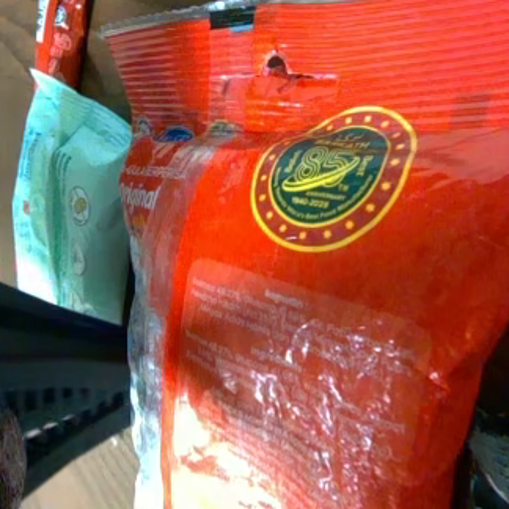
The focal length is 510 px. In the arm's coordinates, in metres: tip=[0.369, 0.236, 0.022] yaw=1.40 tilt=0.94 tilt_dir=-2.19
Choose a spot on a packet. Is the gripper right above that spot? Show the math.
Packet: pixel (76, 140)
Going straight down, the gripper lands at: (233, 440)
Offset right in the image ≈ -0.094 m
Offset up in the image ≈ 0.069 m
Image right, in the arm's axes = (cos(yaw), sin(yaw)) = (cos(1.40), sin(1.40)) = (0.170, 0.985)
Image up, in the arm's axes = (-sin(yaw), cos(yaw)) = (-0.985, 0.170)
Move = offset right × image right + offset up × image up = -0.094 × (0.170, 0.985) + 0.069 × (-0.985, 0.170) = (-0.084, -0.081) m
Target = tip + move = (0.369, 0.236) + (-0.084, -0.081) = (0.285, 0.155) m
Length of the move = √((-0.084)² + (-0.081)²) = 0.117 m
Lined up (within 0.02 m)? 0.117 ≥ 0.02, so no
